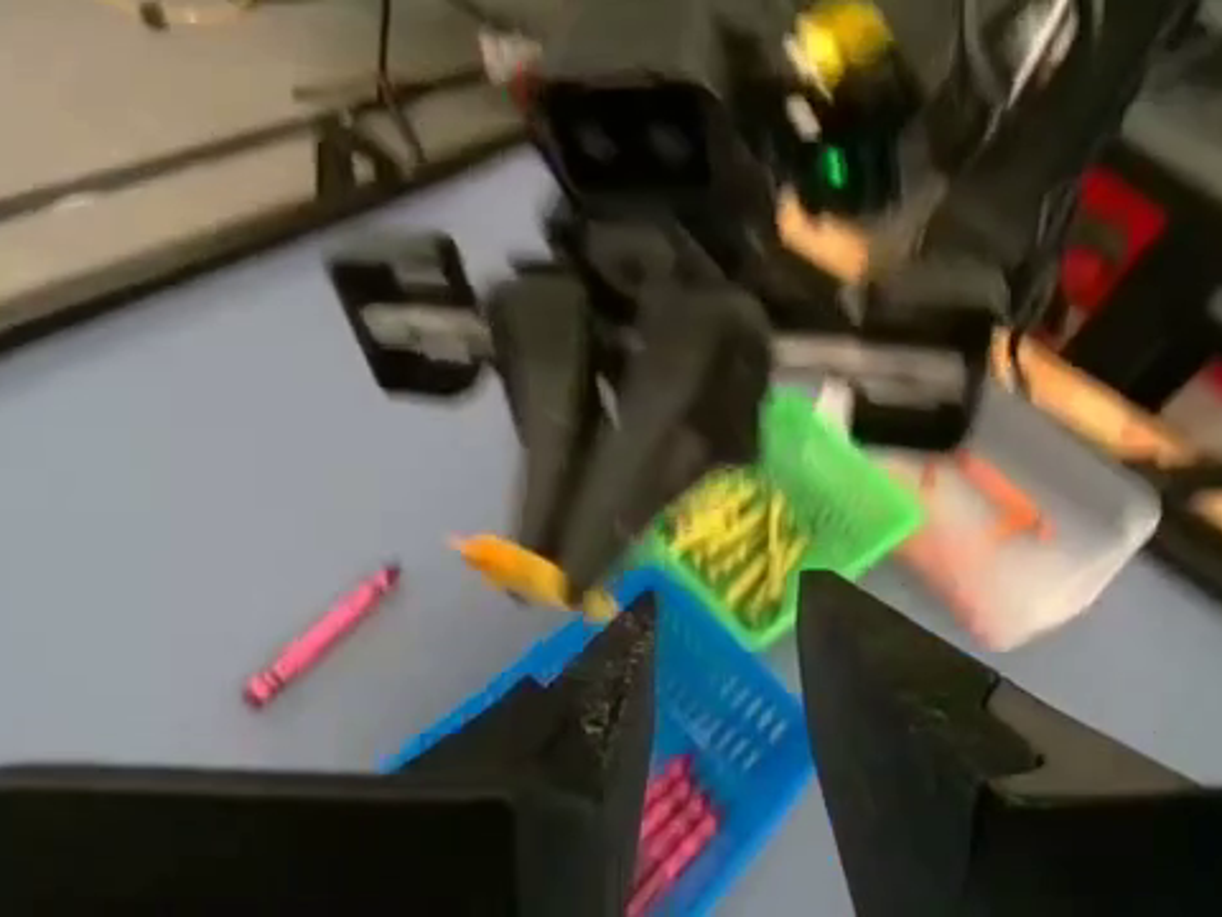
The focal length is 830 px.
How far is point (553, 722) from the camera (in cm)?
6.5
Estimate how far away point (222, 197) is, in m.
1.848
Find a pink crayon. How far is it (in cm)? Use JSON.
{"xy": [319, 632], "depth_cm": 35.8}
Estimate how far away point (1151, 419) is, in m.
0.840
